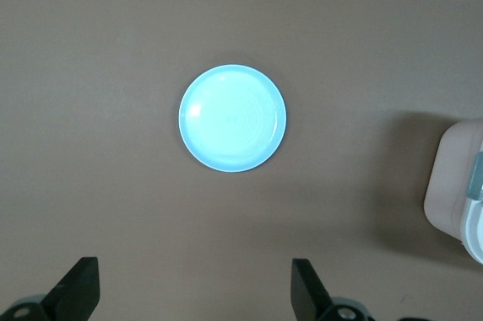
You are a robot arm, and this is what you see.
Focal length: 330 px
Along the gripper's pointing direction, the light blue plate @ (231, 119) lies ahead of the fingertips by 42 centimetres.
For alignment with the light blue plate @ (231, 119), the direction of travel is right.
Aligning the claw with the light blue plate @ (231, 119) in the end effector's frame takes 4 centimetres right and 9 centimetres up.
